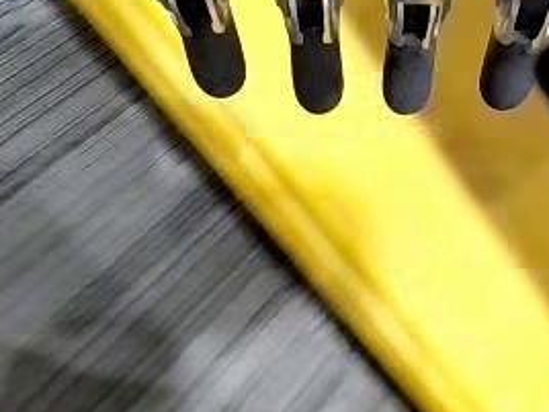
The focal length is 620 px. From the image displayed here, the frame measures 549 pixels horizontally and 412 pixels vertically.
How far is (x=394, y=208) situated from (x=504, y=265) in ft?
0.380

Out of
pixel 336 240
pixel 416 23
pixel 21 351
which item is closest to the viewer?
pixel 416 23

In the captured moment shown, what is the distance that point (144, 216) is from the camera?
603mm

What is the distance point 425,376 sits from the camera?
1.424ft

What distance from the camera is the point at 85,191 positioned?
588mm

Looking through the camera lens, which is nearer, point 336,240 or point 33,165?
point 336,240

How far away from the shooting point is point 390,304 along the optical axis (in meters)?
0.438

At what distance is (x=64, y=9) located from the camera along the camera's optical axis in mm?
610

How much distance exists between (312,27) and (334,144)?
0.280 meters

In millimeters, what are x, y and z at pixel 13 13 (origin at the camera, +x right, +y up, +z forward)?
(-215, 162, 593)

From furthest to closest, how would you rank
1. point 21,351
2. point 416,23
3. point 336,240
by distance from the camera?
point 21,351
point 336,240
point 416,23

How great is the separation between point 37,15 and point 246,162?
0.958ft

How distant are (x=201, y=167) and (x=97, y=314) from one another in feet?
0.550

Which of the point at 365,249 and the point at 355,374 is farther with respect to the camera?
the point at 355,374

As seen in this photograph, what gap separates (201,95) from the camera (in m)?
0.416

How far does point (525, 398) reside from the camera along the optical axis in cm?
47.2

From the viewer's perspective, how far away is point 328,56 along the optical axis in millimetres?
170

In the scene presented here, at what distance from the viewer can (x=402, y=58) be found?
16.4 cm

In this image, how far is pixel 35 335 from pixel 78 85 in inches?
8.72

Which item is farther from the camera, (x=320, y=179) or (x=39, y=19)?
(x=39, y=19)

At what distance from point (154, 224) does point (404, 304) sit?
0.265 m

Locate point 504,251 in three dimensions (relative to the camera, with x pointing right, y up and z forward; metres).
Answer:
(0.191, -0.036, 0.485)

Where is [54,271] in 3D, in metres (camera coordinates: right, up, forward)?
(-0.182, -0.057, 0.568)
